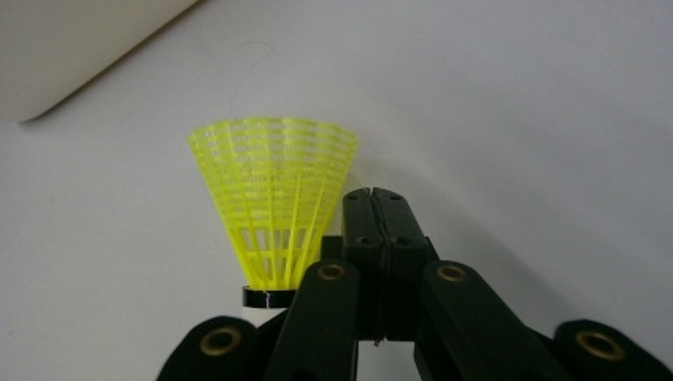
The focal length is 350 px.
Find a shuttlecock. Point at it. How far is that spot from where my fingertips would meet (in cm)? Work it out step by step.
Where the fingertips would meet: at (363, 210), depth ~ 11.2 cm
Shuttlecock: at (273, 207), depth ~ 12.1 cm
Ahead = object depth - fingertip depth = 12.1 - 11.2 = 0.9 cm
Right of the fingertips ~ -3.1 cm
Down from the fingertips ~ -0.1 cm
Straight-line distance = sqrt(ahead**2 + right**2 + down**2) = sqrt(0.9**2 + (-3.1)**2 + (-0.1)**2) = 3.2 cm
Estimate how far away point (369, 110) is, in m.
0.171
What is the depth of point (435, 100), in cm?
16.4
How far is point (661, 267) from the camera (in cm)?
11.6
